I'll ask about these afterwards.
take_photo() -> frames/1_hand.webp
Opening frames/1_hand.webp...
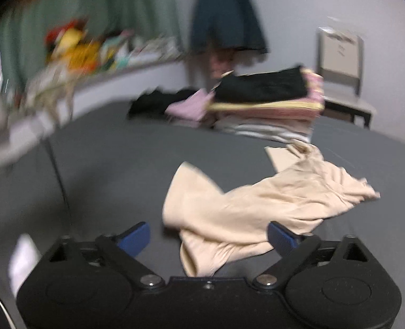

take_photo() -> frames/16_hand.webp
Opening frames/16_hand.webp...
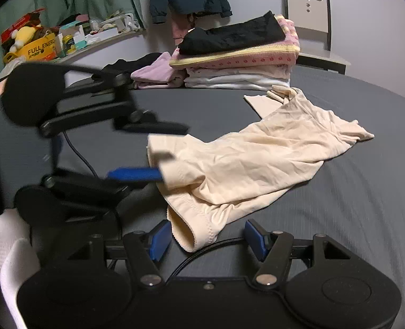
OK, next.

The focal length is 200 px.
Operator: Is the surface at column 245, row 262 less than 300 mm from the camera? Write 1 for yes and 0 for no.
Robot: 1
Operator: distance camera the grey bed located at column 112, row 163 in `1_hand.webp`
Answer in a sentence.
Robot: From where the picture was taken, the grey bed located at column 112, row 163 in `1_hand.webp` is about 387 mm away.
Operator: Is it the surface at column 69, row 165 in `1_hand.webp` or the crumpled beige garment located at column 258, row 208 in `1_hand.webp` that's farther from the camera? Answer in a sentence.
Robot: Of the surface at column 69, row 165 in `1_hand.webp` and the crumpled beige garment located at column 258, row 208 in `1_hand.webp`, the more distant from the viewpoint is the surface at column 69, row 165 in `1_hand.webp`.
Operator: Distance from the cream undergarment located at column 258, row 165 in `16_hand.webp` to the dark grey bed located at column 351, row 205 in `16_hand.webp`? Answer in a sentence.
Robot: The real-world distance between the dark grey bed located at column 351, row 205 in `16_hand.webp` and the cream undergarment located at column 258, row 165 in `16_hand.webp` is approximately 111 mm.
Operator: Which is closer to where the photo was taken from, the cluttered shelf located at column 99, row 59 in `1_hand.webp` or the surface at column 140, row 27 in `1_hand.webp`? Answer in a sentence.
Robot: From the camera's viewpoint, the closer of the cluttered shelf located at column 99, row 59 in `1_hand.webp` and the surface at column 140, row 27 in `1_hand.webp` is the cluttered shelf located at column 99, row 59 in `1_hand.webp`.
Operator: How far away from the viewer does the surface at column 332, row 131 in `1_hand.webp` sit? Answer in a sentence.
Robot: Measured from the camera, the surface at column 332, row 131 in `1_hand.webp` is 418 mm away.
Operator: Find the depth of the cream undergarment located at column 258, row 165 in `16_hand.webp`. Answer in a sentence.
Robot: The distance between the lens and the cream undergarment located at column 258, row 165 in `16_hand.webp` is 182 mm.
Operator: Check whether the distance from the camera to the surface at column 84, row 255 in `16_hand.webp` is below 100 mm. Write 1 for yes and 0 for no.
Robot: 1
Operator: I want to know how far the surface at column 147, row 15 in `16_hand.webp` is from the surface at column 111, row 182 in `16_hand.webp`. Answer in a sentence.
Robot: A string stretched from the surface at column 147, row 15 in `16_hand.webp` to the surface at column 111, row 182 in `16_hand.webp` would measure 1511 mm.
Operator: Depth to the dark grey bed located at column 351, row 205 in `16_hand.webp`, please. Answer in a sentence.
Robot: The dark grey bed located at column 351, row 205 in `16_hand.webp` is at a depth of 155 mm.
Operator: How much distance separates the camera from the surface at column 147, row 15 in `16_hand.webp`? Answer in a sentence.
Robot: The camera sees the surface at column 147, row 15 in `16_hand.webp` at a depth of 1096 mm.
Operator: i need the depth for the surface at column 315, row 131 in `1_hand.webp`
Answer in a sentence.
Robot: The z-distance from the camera to the surface at column 315, row 131 in `1_hand.webp` is 416 mm.
